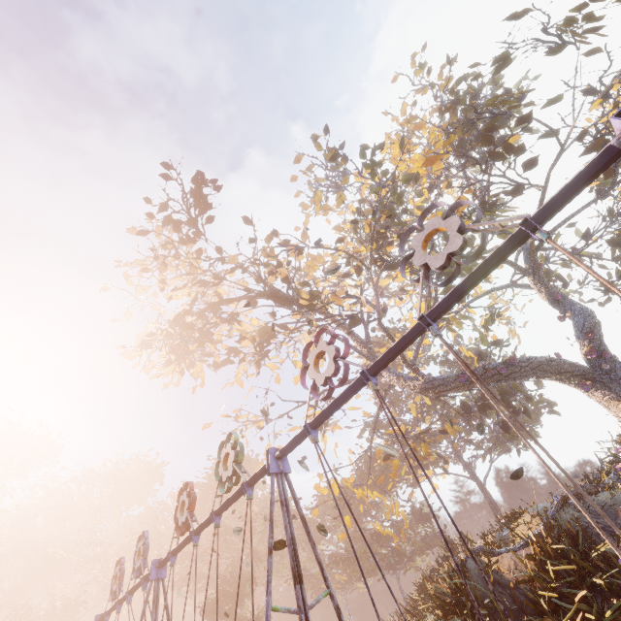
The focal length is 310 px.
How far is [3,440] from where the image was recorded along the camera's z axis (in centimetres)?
5397

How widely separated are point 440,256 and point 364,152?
32.1 ft

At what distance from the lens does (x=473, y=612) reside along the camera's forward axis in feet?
26.0

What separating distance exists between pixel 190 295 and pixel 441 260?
22809 millimetres

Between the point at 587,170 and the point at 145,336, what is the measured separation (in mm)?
23948

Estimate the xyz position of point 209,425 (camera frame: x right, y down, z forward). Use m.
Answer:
(-6.32, 7.17, 19.36)

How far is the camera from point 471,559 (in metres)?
8.82

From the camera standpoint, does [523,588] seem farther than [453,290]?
Yes

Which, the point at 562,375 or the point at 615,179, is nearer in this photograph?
the point at 562,375

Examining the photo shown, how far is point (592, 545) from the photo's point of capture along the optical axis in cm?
807

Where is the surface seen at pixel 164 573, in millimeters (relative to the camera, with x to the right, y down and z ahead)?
(-3785, 6827, 8047)

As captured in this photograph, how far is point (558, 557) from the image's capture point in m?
8.12

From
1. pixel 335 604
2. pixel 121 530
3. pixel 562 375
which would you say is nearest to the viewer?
pixel 335 604

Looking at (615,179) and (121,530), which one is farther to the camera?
(121,530)

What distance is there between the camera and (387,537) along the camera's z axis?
36438 millimetres

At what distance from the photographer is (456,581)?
316 inches

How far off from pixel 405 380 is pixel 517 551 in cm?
825

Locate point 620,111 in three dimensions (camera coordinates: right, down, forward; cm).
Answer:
(266, -171, 266)

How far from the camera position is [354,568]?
4016 centimetres

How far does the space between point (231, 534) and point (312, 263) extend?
3898cm

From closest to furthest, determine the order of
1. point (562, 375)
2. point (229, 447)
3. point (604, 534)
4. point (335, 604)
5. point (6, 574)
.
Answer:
point (604, 534) → point (335, 604) → point (229, 447) → point (562, 375) → point (6, 574)

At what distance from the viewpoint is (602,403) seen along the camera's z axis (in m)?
13.8

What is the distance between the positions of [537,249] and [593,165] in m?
19.3
